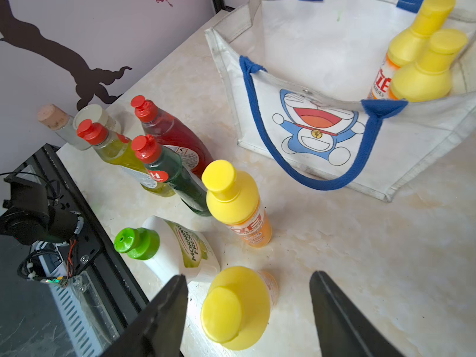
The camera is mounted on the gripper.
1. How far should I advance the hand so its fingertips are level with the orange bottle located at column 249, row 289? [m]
0.037 m in the pointing direction.
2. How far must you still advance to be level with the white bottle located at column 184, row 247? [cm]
13.4 cm in the pointing direction.
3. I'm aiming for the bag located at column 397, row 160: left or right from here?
That's right.
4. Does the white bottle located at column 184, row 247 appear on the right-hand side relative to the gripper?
no
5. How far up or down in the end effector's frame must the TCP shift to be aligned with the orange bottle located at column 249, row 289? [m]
You'd move 0.056 m down.
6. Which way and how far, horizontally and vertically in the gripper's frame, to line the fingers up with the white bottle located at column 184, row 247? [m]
In gripper coordinates, pointing the fingers straight at the white bottle located at column 184, row 247 calls for a shift of 0.088 m to the left and 0.116 m down.
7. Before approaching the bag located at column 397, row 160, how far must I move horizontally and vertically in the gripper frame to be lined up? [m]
The sideways and vertical offset from the gripper's axis to the bag located at column 397, row 160 is 0.210 m to the right and 0.026 m down.
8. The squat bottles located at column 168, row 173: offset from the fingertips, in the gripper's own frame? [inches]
Shift 4.5 in to the left, 1.5 in down and 7.2 in forward.
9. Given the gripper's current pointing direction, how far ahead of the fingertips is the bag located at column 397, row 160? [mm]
That'd be 201 mm.
